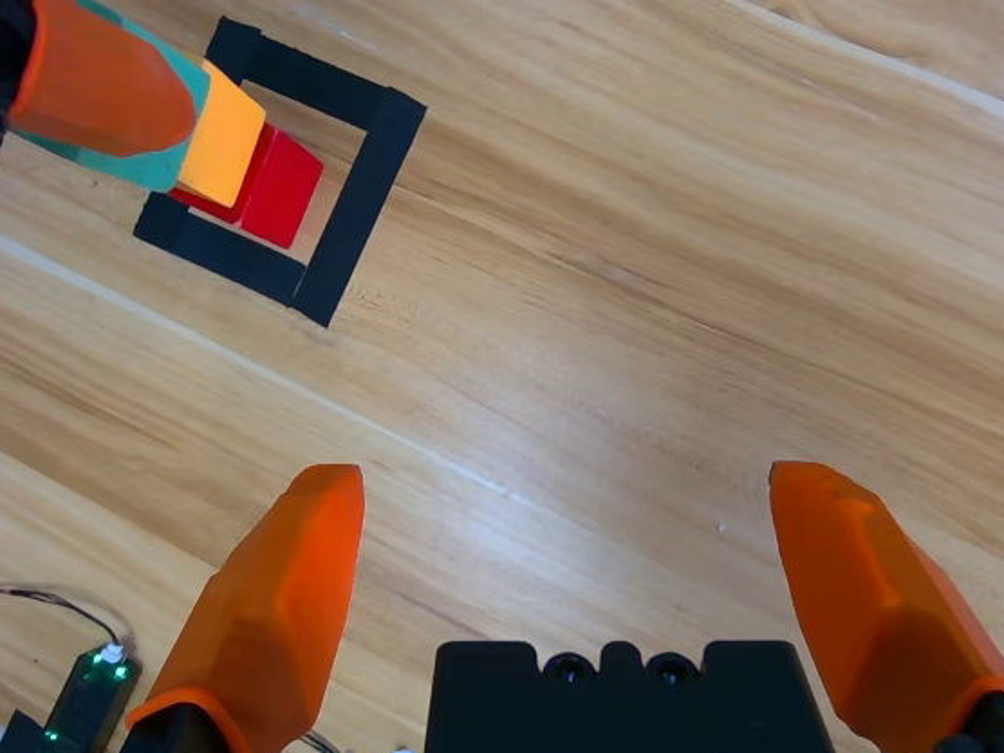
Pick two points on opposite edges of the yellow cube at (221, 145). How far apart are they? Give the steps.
Actual size ≈ 3.9 cm
Edge pixels: (211, 199), (234, 85)
Size in the image = √((234 − 211)² + (199 − 85)²) = 116 px
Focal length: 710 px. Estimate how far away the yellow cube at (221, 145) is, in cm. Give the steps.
Distance = focal length × actual size / size in the image = 710 × 3.9 / 116 = 23.9 cm
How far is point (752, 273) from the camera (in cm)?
28.1
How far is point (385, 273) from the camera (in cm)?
30.0
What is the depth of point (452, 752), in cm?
7.2
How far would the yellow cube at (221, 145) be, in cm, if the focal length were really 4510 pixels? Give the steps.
Distance = focal length × actual size / size in the image = 4510 × 3.9 / 116 = 151.6 cm
